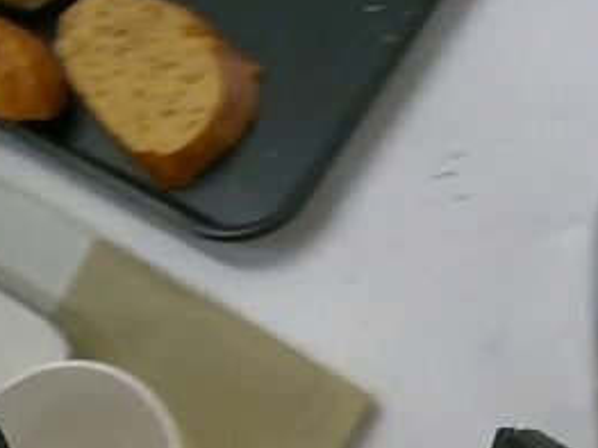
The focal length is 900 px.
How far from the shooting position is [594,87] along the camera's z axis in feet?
1.428

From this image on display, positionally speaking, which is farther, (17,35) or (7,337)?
(17,35)

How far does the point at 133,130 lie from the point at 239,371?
0.422 ft

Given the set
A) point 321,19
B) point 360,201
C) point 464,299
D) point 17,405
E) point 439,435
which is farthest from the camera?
point 321,19

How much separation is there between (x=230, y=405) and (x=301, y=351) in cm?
4.0

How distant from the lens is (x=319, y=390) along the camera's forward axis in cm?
37.6

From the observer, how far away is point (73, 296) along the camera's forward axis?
1.341 feet

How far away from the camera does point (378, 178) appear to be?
428 mm

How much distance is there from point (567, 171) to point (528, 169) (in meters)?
0.017

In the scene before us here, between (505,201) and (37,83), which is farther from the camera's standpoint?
(37,83)

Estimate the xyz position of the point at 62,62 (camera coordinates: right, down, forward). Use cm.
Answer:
(-11.8, -8.0, 45.6)

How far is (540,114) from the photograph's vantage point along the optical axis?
43.2 centimetres

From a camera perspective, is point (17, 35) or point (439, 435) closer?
point (439, 435)

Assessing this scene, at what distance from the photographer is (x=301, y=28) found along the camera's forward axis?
18.57 inches

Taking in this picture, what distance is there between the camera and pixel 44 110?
44.5cm

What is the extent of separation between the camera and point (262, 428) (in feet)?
1.219

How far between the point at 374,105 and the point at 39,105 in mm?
163

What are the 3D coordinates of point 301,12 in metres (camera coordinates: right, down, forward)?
(0.001, -0.108, 0.476)

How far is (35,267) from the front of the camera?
0.417 metres

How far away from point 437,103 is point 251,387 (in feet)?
0.547

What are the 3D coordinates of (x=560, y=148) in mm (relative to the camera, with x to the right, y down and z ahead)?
(121, -34, 423)

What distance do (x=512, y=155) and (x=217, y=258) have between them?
0.478 ft

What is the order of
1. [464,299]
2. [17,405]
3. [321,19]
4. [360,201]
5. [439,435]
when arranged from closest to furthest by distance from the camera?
[17,405]
[439,435]
[464,299]
[360,201]
[321,19]
